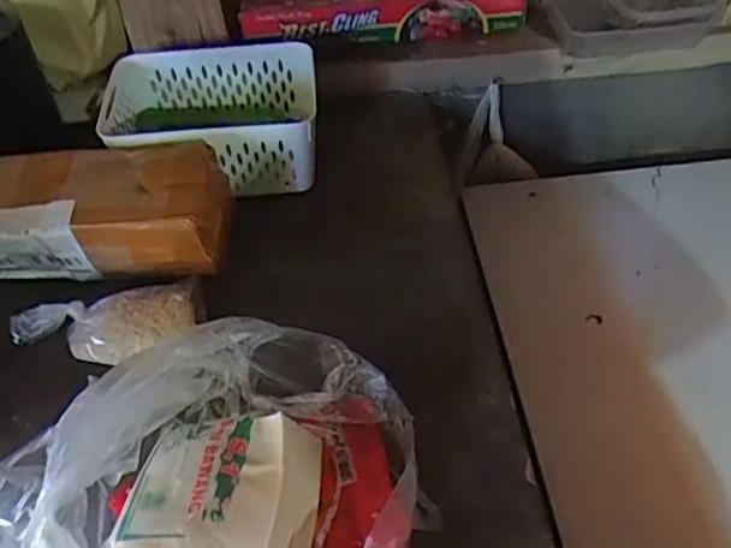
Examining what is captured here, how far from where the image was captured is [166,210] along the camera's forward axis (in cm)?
56.6

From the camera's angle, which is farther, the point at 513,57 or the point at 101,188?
the point at 513,57

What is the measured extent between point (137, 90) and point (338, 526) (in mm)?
531

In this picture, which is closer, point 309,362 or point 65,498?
point 65,498

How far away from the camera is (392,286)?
1.981ft

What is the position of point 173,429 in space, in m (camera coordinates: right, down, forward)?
(-0.132, 0.107, 0.471)

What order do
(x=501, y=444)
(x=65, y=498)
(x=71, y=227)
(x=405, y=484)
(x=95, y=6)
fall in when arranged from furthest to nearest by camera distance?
(x=95, y=6) > (x=71, y=227) > (x=501, y=444) > (x=405, y=484) > (x=65, y=498)

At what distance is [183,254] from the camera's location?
0.58 meters

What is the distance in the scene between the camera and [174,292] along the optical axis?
0.59 meters

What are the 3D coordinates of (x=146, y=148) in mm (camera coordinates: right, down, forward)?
(-203, -116, 634)

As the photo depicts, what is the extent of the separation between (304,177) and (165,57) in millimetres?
211

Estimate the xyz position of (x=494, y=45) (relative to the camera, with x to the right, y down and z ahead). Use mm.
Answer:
(148, -261, 781)

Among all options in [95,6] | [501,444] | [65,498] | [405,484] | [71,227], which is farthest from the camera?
[95,6]

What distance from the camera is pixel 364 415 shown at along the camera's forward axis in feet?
1.64

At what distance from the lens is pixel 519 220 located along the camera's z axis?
78.4 cm

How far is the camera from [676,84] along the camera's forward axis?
2.654 feet

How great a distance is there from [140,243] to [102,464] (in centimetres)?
23.0

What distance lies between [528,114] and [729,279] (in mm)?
299

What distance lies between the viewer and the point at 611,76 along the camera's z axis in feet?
2.62

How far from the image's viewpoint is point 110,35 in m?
0.75

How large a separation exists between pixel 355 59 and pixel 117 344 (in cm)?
41.4

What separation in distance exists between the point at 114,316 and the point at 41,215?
4.02 inches

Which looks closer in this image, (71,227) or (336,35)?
(71,227)
